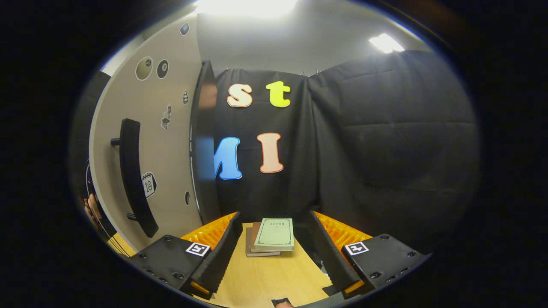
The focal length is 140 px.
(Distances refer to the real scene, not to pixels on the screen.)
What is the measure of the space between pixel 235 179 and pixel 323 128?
662 millimetres

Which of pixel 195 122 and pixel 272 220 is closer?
pixel 195 122

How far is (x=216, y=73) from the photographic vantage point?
828mm

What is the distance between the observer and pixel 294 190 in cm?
87.0

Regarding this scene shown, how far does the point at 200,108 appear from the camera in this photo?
37.7 cm

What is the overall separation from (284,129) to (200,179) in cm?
67.2

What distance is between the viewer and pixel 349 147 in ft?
2.149

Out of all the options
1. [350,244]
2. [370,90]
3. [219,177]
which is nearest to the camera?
[350,244]

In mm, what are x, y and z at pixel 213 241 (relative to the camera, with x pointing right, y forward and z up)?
(-49, 80, -76)

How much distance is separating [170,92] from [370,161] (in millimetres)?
805

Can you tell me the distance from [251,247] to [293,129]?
0.836m

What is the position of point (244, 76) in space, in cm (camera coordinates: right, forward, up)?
(-24.3, 88.1, 72.3)

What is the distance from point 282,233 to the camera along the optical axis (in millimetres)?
515

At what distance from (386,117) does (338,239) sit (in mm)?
678

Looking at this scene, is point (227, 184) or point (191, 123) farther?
point (227, 184)

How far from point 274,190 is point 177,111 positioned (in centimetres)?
75.0

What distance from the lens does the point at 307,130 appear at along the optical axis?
2.925 ft

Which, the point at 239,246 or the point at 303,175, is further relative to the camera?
the point at 303,175

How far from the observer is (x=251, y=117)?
0.871 metres

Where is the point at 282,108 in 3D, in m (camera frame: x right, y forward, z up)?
(0.053, 0.916, 0.397)

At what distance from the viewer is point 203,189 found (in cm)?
39.9

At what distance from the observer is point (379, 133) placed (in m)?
0.506

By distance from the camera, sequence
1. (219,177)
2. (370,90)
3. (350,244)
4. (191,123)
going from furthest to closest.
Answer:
1. (219,177)
2. (370,90)
3. (191,123)
4. (350,244)
